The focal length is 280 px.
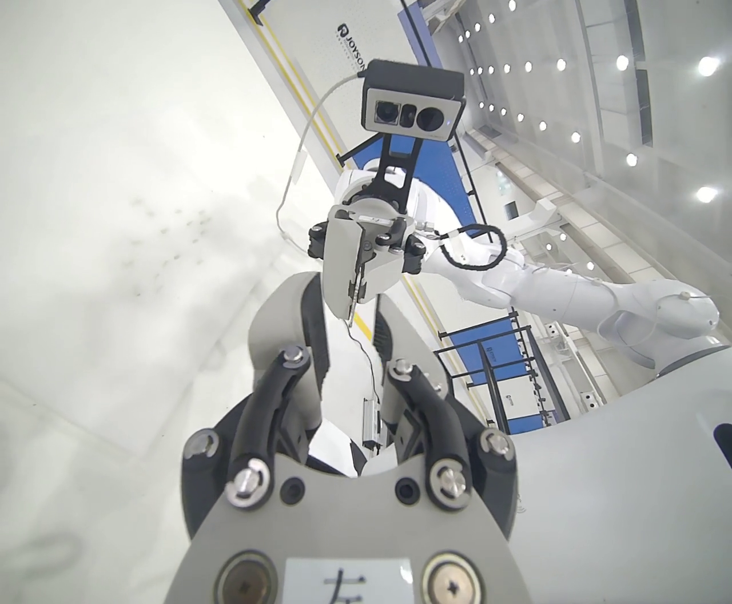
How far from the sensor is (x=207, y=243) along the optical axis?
0.285 metres

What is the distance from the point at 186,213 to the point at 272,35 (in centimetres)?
310.7

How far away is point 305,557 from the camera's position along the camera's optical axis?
52 millimetres

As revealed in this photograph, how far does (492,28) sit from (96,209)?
10.413 meters

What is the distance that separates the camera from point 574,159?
7.074 meters

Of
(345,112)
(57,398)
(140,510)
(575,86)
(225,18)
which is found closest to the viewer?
(57,398)

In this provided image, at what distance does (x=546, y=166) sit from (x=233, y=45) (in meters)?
9.314

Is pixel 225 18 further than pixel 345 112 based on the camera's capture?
No

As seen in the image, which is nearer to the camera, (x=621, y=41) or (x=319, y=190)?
(x=319, y=190)

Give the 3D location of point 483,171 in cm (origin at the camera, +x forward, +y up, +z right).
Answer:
(725.5, 354.7, 343.8)

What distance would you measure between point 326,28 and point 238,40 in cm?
253.6

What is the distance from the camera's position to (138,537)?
0.165m

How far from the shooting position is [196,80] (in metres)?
0.341

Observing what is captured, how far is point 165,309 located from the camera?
0.227 meters

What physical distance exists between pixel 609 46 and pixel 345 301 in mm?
9362

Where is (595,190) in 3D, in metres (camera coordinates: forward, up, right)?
(6.320, 2.740, 5.813)

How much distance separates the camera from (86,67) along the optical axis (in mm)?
212

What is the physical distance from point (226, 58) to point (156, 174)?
1.065ft

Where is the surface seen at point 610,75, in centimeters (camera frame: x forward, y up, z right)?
(552.7, 518.4, 579.5)

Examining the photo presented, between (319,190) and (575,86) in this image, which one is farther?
(575,86)

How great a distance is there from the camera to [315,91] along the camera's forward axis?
256.7 cm

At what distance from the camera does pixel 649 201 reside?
526.8cm

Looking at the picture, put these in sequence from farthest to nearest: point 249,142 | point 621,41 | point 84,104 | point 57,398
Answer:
1. point 621,41
2. point 249,142
3. point 84,104
4. point 57,398
